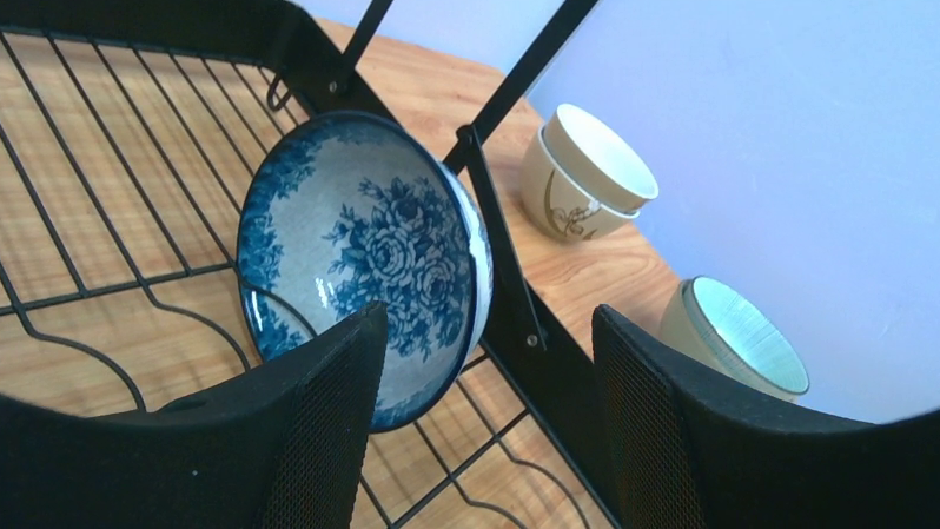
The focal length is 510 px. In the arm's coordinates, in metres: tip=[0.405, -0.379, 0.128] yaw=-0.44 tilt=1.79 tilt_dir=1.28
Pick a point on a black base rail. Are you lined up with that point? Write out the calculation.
Black base rail: pixel (133, 5)
Spot straight below the gripper: (404, 407)
Gap right in the picture ≈ -0.189 m
Gap up in the picture ≈ 0.176 m
Picture right, in the arm's axes = (cos(yaw), sin(yaw)) = (cos(-0.44), sin(-0.44)) = (0.905, -0.426)
Picture up, in the arm's axes = (-sin(yaw), cos(yaw)) = (0.426, 0.905)
Move = gap right × picture right + gap up × picture up = -0.189 × (0.905, -0.426) + 0.176 × (0.426, 0.905) = (-0.096, 0.240) m
Target = tip + move = (0.405, -0.379) + (-0.096, 0.240) = (0.309, -0.139) m
Length of the move = √((-0.096)² + 0.240²) = 0.258 m
Lined up (within 0.02 m)? 0.258 ≥ 0.02, so no
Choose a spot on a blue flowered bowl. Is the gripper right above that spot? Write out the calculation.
Blue flowered bowl: pixel (362, 229)
Spot straight below the gripper: (404, 407)
Gap right in the picture ≈ -0.035 m
Gap up in the picture ≈ 0.086 m
Picture right, in the arm's axes = (cos(yaw), sin(yaw)) = (cos(-0.44), sin(-0.44)) = (0.905, -0.426)
Picture up, in the arm's axes = (-sin(yaw), cos(yaw)) = (0.426, 0.905)
Move = gap right × picture right + gap up × picture up = -0.035 × (0.905, -0.426) + 0.086 × (0.426, 0.905) = (0.005, 0.093) m
Target = tip + move = (0.405, -0.379) + (0.005, 0.093) = (0.410, -0.286) m
Length of the move = √(0.005² + 0.093²) = 0.093 m
Lined up (within 0.02 m)? 0.093 ≥ 0.02, so no
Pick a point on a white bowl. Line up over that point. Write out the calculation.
White bowl: pixel (563, 210)
Spot straight below the gripper: (404, 407)
Gap right in the picture ≈ 0.111 m
Gap up in the picture ≈ 0.257 m
Picture right, in the arm's axes = (cos(yaw), sin(yaw)) = (cos(-0.44), sin(-0.44)) = (0.905, -0.426)
Picture up, in the arm's axes = (-sin(yaw), cos(yaw)) = (0.426, 0.905)
Move = gap right × picture right + gap up × picture up = 0.111 × (0.905, -0.426) + 0.257 × (0.426, 0.905) = (0.210, 0.185) m
Target = tip + move = (0.405, -0.379) + (0.210, 0.185) = (0.615, -0.194) m
Length of the move = √(0.210² + 0.185²) = 0.280 m
Lined up before the move (within 0.02 m)? 0.280 ≥ 0.02, so no
